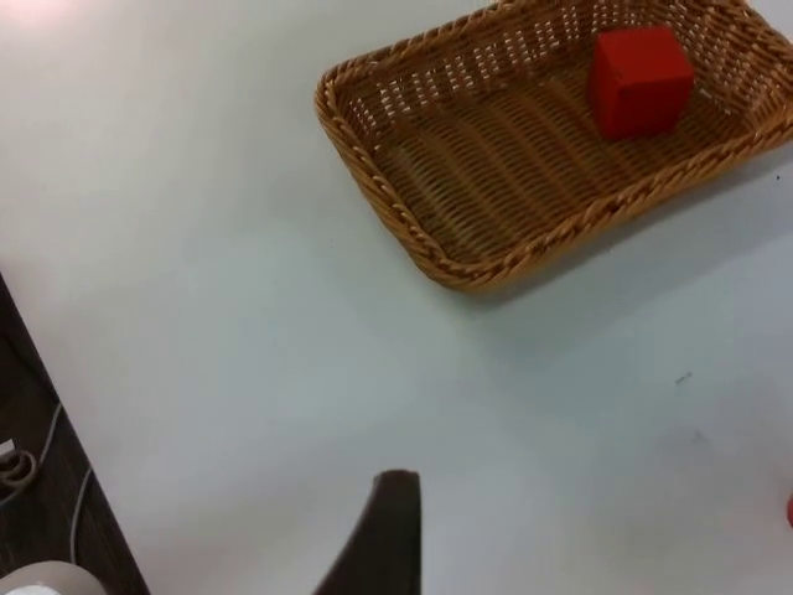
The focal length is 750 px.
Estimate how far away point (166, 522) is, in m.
0.41
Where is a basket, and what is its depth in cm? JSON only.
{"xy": [461, 127], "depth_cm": 53.4}
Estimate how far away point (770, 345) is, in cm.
45.4
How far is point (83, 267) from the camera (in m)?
0.50
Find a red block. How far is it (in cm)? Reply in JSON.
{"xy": [642, 73], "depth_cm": 47.8}
